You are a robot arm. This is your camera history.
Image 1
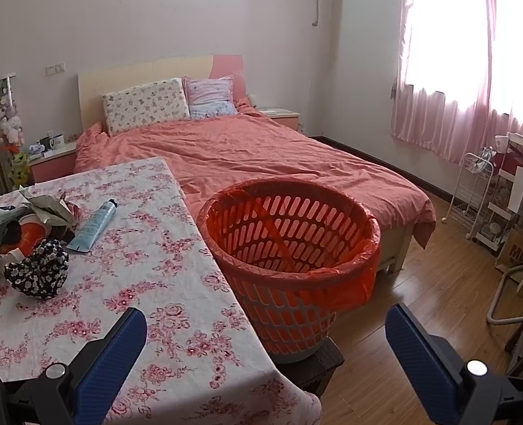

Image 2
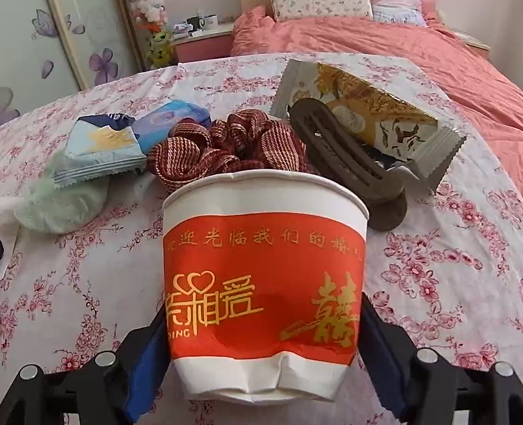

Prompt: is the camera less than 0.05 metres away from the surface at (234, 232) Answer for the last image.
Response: No

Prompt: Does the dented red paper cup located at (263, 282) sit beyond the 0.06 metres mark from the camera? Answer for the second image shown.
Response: Yes

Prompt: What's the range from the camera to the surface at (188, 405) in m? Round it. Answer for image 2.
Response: 0.1 metres

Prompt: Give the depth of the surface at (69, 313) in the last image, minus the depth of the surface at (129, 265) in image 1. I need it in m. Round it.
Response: -0.2 metres

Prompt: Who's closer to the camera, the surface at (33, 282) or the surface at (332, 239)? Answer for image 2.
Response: The surface at (332, 239)

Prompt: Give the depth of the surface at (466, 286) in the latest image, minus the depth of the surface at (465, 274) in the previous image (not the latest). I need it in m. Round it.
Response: -1.2 metres

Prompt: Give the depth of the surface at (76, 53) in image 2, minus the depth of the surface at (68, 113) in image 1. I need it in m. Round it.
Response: -0.7 metres

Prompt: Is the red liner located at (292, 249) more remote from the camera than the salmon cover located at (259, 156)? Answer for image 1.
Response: No

